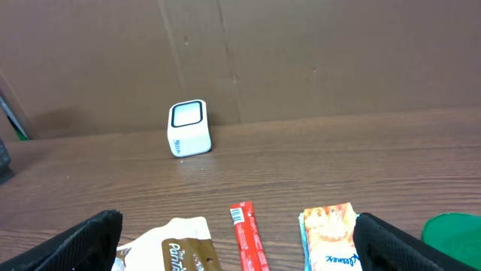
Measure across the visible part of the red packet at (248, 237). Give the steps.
Actual span: about 2.8 cm
Edges: (237, 240), (259, 235)
Apparent span = sqrt((259 - 237)^2 + (240 - 235)^2) = 23 px
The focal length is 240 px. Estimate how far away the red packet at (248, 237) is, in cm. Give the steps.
Distance = focal length * actual span / apparent span = 240 * 2.8 / 23 = 29.2 cm
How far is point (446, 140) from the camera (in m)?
0.42
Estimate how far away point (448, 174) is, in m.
0.35
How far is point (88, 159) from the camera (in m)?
0.62
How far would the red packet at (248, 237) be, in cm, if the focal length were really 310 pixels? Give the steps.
Distance = focal length * actual span / apparent span = 310 * 2.8 / 23 = 37.7 cm
